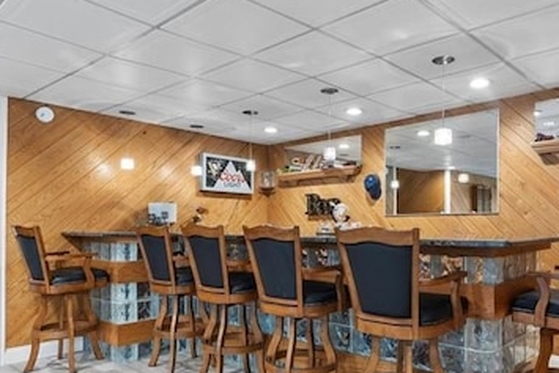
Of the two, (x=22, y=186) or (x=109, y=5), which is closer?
(x=109, y=5)

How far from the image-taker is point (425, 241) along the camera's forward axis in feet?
7.47

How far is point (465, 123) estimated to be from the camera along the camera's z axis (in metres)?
4.41

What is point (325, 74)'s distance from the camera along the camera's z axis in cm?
367

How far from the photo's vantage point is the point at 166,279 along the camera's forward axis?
146 inches

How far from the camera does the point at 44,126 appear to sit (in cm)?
479

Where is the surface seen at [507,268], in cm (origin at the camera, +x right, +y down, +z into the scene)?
(128, 46, 239)

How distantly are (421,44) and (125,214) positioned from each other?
12.0ft

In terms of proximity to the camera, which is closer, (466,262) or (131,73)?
(466,262)

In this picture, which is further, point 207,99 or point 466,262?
point 207,99

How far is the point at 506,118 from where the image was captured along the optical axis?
13.4 feet

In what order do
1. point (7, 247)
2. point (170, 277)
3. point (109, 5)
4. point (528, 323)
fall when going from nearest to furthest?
point (528, 323) < point (109, 5) < point (170, 277) < point (7, 247)

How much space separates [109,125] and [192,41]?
95.5 inches

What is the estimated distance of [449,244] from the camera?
2.22 m

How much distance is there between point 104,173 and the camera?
202 inches

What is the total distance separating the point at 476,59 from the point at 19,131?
4.04 meters

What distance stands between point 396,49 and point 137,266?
9.63 ft

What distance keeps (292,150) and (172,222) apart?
1.91m

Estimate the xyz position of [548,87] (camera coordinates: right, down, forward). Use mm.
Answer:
(2300, -843, 3730)

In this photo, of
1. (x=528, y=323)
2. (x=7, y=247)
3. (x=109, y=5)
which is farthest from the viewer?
(x=7, y=247)

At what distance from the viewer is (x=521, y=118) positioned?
3.97 metres

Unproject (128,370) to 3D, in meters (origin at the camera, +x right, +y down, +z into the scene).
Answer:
(-1.23, 1.54, 3.87)

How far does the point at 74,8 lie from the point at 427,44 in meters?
2.09
